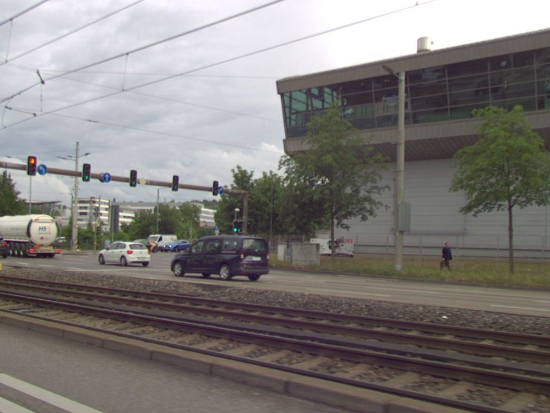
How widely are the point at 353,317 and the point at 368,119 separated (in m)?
37.7

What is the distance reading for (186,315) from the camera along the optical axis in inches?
472

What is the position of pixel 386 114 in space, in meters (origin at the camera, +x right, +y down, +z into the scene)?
(9.20, -7.44, 47.02)

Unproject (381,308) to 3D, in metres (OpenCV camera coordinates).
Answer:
(2.24, 2.11, 11.87)

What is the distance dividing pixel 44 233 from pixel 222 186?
1445 cm

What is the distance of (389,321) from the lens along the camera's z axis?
1060cm

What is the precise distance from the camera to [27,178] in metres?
29.5

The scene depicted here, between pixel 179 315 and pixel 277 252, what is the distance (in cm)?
1085

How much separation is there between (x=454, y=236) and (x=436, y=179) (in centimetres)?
491

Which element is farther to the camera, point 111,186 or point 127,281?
point 111,186

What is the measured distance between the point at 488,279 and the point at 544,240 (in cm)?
1760

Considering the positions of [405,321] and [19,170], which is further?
[19,170]

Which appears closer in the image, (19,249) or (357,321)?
(357,321)

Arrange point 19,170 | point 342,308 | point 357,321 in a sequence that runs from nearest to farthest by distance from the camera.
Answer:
point 357,321 < point 342,308 < point 19,170

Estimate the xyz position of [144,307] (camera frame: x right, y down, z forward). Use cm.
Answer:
(-312, 234, 1305)

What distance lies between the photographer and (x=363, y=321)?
36.0 feet

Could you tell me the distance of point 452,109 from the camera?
43151mm

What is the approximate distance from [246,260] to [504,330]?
1220cm

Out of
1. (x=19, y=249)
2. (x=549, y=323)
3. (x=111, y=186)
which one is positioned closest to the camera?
(x=549, y=323)

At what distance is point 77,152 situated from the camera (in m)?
53.4

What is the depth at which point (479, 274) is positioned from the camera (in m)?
30.5

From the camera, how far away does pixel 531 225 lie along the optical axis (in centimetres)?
4339

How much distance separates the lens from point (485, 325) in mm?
10210
